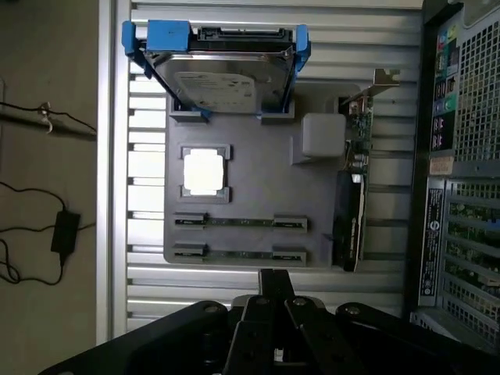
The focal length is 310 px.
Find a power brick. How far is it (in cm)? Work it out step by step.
Location: (65, 231)
Edge pixels: (60, 258), (69, 211)
Size in the image = sqrt((69 - 60)^2 + (258 - 211)^2) = 48 px
Actual size ≈ 20.2 cm
Distance = focal length * actual size / size in the image = 310 * 20.2 / 48 = 130.5 cm
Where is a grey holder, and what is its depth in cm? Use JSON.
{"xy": [258, 188], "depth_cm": 34.4}
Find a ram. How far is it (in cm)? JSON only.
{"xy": [237, 222], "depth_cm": 34.5}
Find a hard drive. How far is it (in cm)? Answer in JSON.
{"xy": [219, 85], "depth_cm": 24.7}
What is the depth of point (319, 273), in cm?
35.5
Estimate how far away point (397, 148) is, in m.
0.35
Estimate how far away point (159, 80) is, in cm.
24.5
